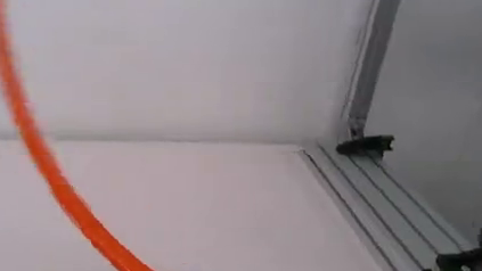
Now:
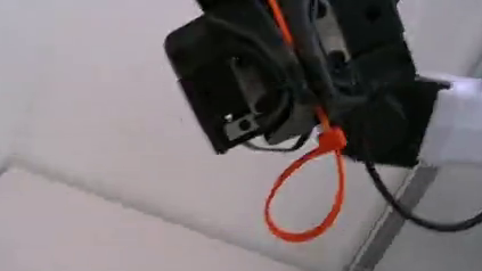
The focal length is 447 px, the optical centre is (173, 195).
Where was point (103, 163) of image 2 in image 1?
[56, 105]
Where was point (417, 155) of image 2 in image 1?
moved
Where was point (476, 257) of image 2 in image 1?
[468, 68]
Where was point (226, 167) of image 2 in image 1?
[183, 64]
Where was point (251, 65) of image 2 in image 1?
moved
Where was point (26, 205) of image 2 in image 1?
out of view
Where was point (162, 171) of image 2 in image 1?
[120, 92]
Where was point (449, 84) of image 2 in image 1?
moved
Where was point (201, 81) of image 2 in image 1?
moved
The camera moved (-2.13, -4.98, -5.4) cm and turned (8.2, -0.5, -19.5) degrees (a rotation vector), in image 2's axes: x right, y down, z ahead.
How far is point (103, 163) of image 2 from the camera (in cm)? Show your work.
Same point in image 1: (56, 105)
Lens distortion: small
With the camera's turn undone = (56, 105) rotated by (-8.2, 0.5, 19.5) degrees = (88, 137)
Shift in y = 137 − 163 = -26 px
Pixels from centre = 137 − 195 = -58 px
Depth = (focal length × move down − pixels from centre × move ahead) ÷ shift = (447 × (-4.98) − (-58) × (-5.4)) ÷ (-26) = (-2226.06 − 313.2) ÷ (-26) = -2539.26 ÷ (-26) = 97.7 cm
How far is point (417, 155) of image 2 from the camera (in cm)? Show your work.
Same point in image 1: it moved, so can't triangulate
Estimated depth ≈ 28.8 cm
